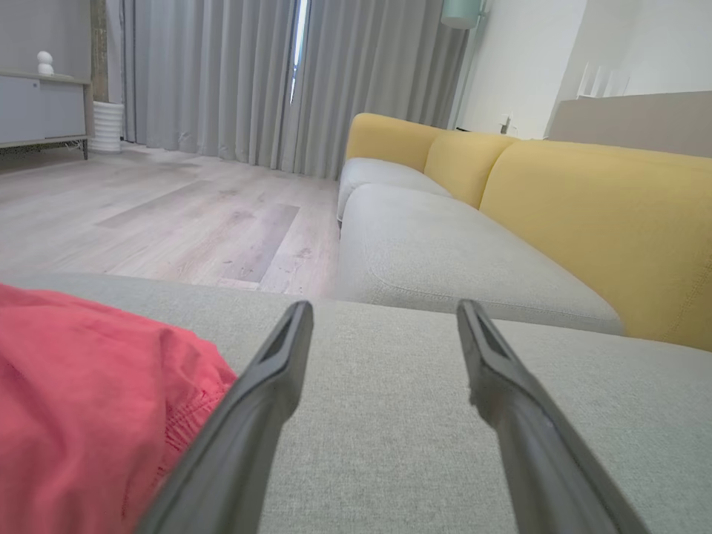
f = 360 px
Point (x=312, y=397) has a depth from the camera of 11 in.
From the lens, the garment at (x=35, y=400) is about 5 in away.
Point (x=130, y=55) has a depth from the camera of 128 in.
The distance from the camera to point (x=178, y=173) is 105 in.
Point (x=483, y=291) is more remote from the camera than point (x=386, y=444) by 16 in.
